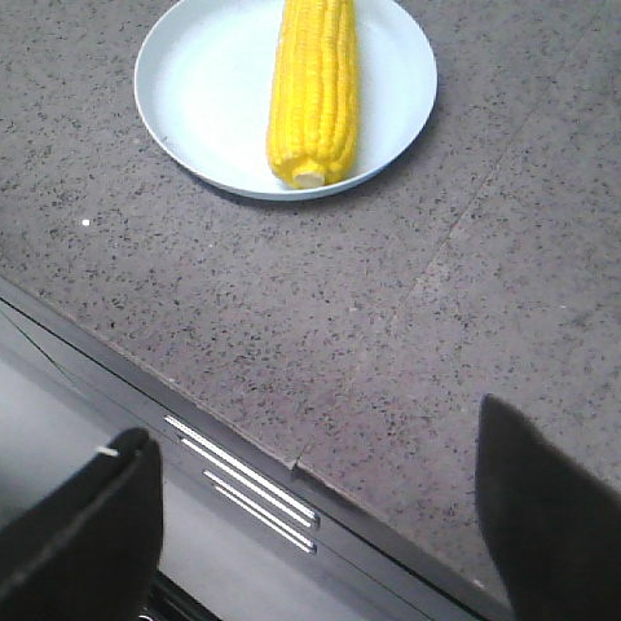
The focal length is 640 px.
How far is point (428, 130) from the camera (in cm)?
40.0
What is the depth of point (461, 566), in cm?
28.5
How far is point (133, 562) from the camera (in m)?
0.099
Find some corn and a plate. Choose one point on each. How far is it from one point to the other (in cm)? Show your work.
Corn: pixel (312, 123), depth ≈ 34.1 cm
Plate: pixel (203, 74), depth ≈ 41.3 cm
Gap in the image plane ≈ 8.6 cm
Depth gap = 41.3 − 34.1 = 7.2 cm
Total distance = √(gap in the image plane² + depth gap²) = √(8.6² + 7.2²) = 11.2 cm
